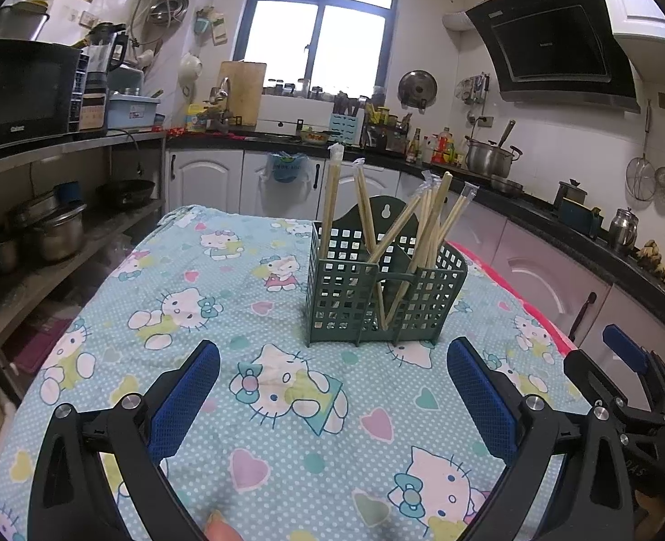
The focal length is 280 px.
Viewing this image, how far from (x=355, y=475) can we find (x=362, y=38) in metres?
2.371

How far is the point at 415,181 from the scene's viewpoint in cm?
127.2

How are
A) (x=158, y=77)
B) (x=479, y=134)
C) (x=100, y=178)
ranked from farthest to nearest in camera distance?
(x=479, y=134) > (x=158, y=77) > (x=100, y=178)

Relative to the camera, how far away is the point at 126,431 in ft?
0.165

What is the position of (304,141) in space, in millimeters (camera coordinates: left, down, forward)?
(170, -789, 1588)

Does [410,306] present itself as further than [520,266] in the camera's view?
No

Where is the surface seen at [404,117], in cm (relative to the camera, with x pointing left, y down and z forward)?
(-52.0, -109.8, 175.3)

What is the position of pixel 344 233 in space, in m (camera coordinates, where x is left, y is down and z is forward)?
(-0.015, -0.045, 0.341)

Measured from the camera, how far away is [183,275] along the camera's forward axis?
387 millimetres

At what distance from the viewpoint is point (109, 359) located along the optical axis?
8.42 inches

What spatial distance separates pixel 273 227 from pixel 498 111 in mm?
1597

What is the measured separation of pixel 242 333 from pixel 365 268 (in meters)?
0.158

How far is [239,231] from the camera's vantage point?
57.2 centimetres

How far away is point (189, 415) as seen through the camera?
0.077 m

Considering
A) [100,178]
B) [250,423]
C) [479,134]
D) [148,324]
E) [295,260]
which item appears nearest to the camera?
[250,423]

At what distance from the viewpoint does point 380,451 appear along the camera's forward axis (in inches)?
7.81

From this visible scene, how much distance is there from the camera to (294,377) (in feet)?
0.858

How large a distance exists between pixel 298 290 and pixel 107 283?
0.305 meters

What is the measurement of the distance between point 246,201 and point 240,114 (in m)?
0.728

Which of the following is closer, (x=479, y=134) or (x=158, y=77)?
(x=158, y=77)

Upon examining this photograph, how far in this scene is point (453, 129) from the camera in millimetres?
1729

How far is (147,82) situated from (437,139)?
6.114 ft

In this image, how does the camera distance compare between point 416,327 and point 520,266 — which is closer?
point 416,327
